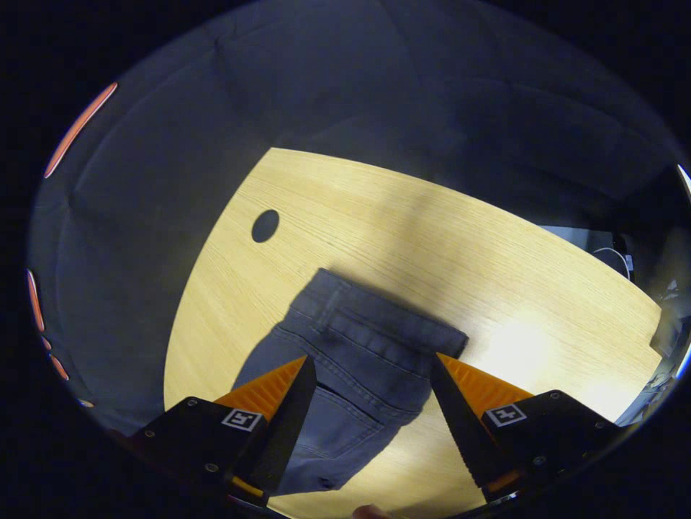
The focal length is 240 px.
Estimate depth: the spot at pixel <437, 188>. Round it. About 24 cm.
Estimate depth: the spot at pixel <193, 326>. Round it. About 36 cm.
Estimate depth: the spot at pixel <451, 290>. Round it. About 20 cm.
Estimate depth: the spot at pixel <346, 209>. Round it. About 28 cm.
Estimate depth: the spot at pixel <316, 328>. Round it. About 22 cm.
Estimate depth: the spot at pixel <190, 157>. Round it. About 27 cm.
